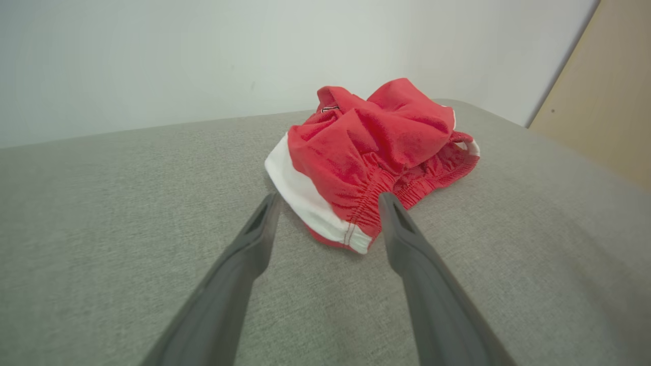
(1) Compute the depth of the gathered waistband @ (407, 183) in camera coordinates. I need it in metres.
Solution: Around 0.215 m
(2) Need depth of point (208, 215) from the camera. I need it in metres.
Solution: Around 0.184 m
(3) Straight-line distance, point (295, 278) to the gathered waistband @ (407, 183)? I need it in metres.
Solution: Around 0.126 m
(4) Depth estimate for point (74, 65), please. I need it in metres.
Solution: Around 0.347 m
(5) Which one is farther, camera-wise: point (327, 240) or point (231, 121)?
Solution: Point (231, 121)
